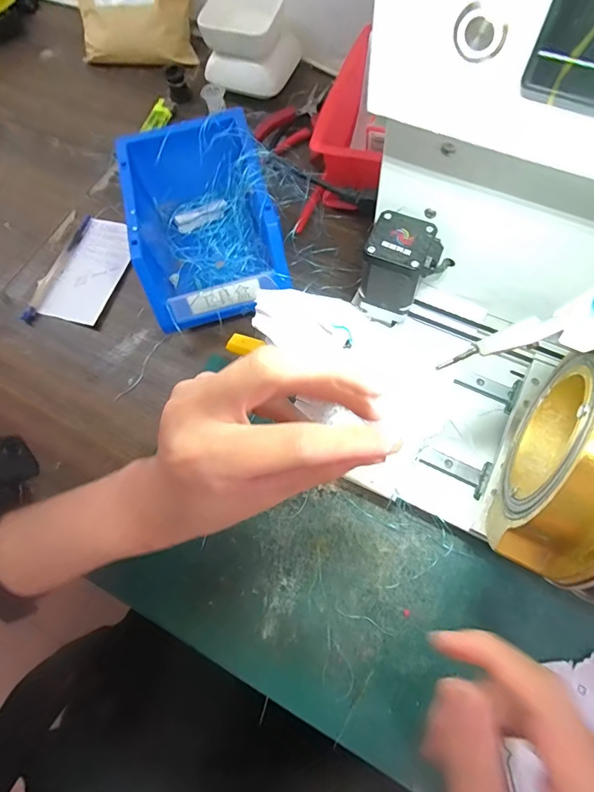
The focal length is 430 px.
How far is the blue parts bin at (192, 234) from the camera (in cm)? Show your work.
Edge pixels: (176, 124), (226, 319)
Actual span parallel to the image plane ≈ 18.9 cm
Apparent span = √((226 - 176)² + (319 - 124)²) = 201 px
Depth = focal length × actual span / apparent span = 430 × 18.9 / 201 = 40.4 cm
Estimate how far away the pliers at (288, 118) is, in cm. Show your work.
Edge pixels: (253, 133), (331, 86)
Actual span parallel to the image plane ≈ 10.3 cm
Apparent span = √((331 - 253)² + (133 - 86)²) = 91 px
Depth = focal length × actual span / apparent span = 430 × 10.3 / 91 = 48.7 cm
